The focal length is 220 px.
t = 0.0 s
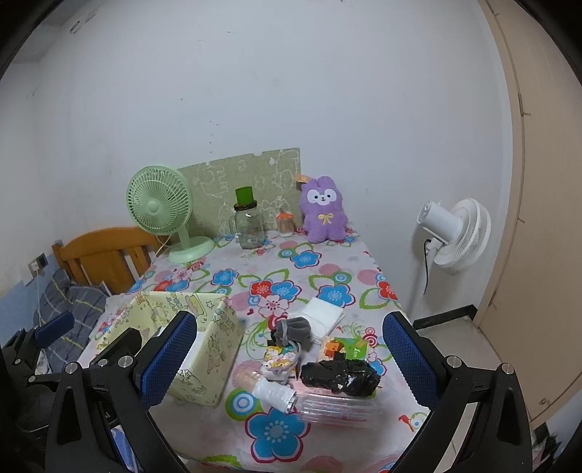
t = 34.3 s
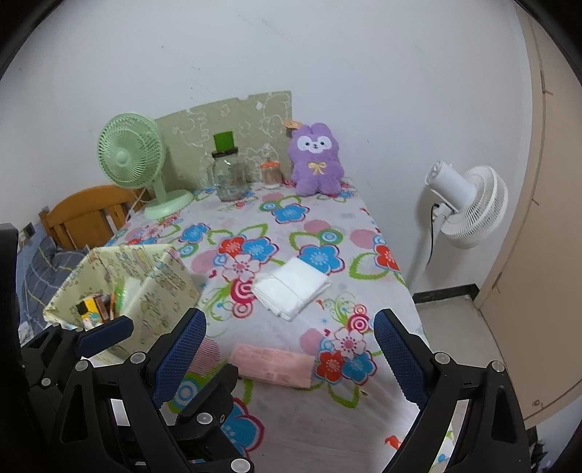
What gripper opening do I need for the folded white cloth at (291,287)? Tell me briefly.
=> Around 0.087 m, I'd say.
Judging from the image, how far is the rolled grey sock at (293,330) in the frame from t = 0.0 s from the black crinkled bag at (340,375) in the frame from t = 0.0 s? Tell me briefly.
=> 0.095 m or so.
